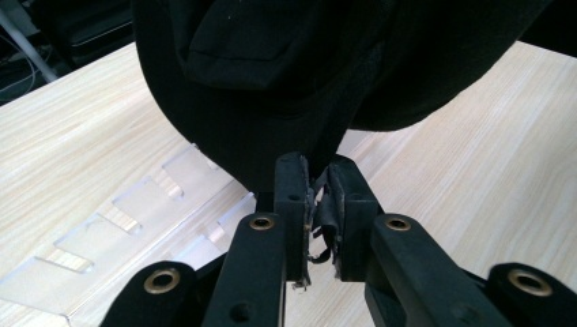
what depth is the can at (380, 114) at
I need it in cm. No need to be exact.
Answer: I can't tell, because I don't see any can.
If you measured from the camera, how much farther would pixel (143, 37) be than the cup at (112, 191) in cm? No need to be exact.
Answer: I'd need a view that shows the cup, and this one doesn't.
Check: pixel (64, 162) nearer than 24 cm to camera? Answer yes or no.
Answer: No.
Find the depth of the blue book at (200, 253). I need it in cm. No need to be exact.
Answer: The camera can't see the blue book from here.
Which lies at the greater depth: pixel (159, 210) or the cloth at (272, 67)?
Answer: Pixel (159, 210).
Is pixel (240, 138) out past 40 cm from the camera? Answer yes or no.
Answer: No.
